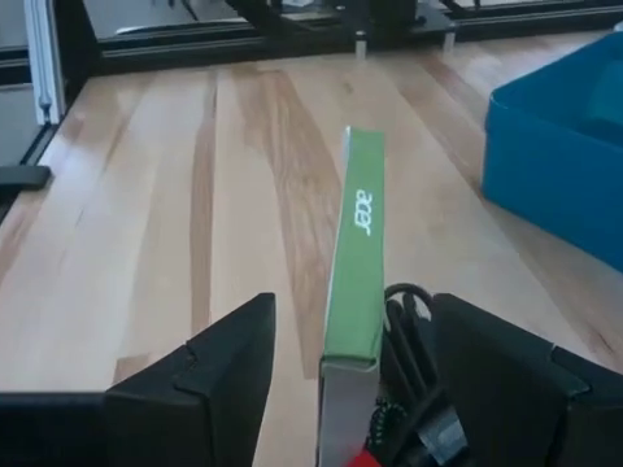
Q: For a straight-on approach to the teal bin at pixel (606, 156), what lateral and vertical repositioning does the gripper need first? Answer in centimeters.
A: right 13.2 cm, up 2.1 cm
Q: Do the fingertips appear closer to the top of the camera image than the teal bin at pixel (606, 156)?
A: no
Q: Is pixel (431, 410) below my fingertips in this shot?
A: yes
